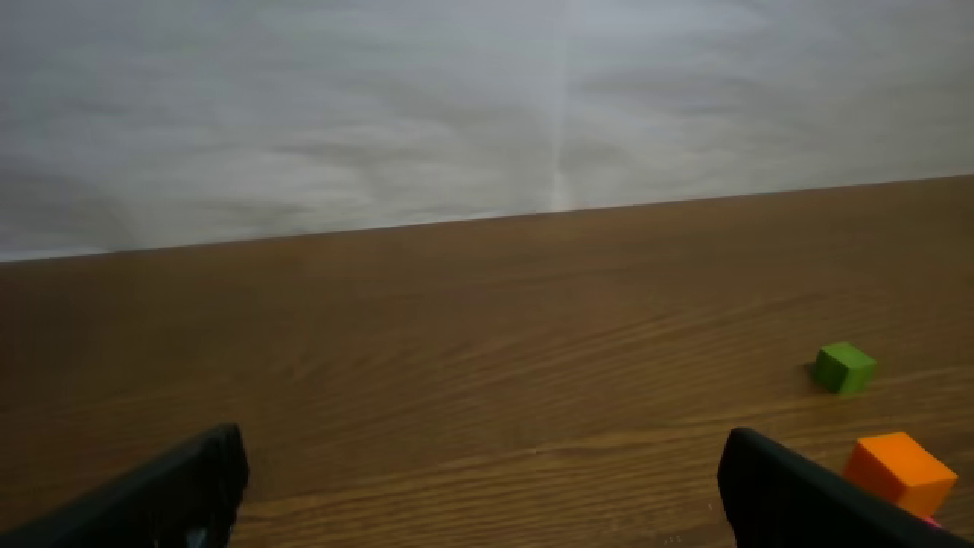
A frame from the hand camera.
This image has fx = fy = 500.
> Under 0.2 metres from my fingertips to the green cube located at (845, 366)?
nope
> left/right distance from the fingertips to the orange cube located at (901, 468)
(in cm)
18.4 centimetres right
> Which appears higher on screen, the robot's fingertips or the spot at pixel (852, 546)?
the robot's fingertips
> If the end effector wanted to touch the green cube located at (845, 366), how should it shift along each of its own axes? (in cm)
25.4 centimetres right; 14.4 centimetres down; 23.4 centimetres forward
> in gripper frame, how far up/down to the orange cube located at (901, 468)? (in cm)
10.0 centimetres down
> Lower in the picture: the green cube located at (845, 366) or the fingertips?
the fingertips
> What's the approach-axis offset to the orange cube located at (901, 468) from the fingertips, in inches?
about 3.9 inches
